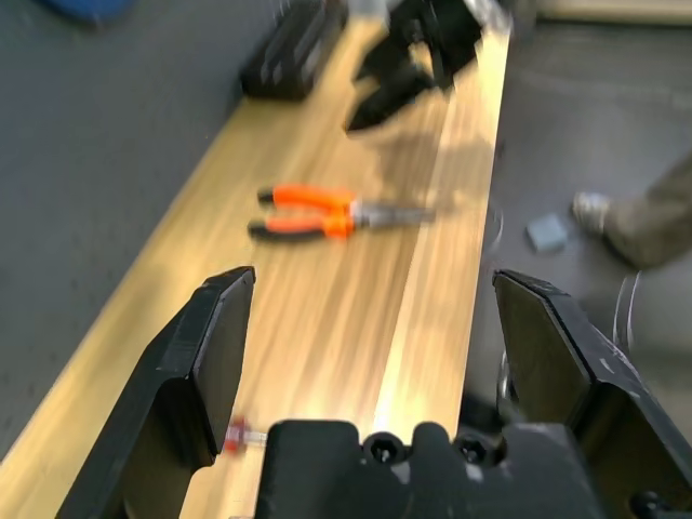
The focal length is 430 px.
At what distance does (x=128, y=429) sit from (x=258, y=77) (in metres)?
0.470

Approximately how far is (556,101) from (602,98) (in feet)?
0.463

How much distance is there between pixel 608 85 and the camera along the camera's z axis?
1362 mm

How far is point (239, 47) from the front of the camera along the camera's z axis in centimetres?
47.8

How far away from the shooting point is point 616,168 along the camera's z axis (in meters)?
1.168

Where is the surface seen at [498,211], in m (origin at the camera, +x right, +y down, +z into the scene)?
(0.417, -0.129, 1.121)

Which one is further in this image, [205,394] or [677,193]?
[677,193]

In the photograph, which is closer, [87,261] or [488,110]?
[87,261]

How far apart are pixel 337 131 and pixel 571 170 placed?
982mm

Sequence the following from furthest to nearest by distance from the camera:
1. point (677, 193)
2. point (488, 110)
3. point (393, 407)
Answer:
point (677, 193)
point (488, 110)
point (393, 407)

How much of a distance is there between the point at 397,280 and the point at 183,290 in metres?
0.178

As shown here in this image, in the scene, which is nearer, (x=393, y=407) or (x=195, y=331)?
(x=195, y=331)

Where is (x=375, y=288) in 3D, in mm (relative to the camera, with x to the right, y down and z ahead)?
(27, 22, 338)

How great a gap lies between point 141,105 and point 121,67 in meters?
0.033

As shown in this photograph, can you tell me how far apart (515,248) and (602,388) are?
1.047 meters

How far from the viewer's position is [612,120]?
4.174ft

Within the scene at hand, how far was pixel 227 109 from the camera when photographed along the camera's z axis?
18.71 inches

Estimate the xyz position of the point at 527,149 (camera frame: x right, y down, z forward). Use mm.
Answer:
(547, -326, 1243)

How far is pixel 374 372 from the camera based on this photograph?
0.298 m

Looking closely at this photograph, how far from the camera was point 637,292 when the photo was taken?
0.335m

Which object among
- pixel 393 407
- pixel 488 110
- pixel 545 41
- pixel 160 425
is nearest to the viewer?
pixel 160 425

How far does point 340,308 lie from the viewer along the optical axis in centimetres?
33.1

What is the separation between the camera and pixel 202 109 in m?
0.434
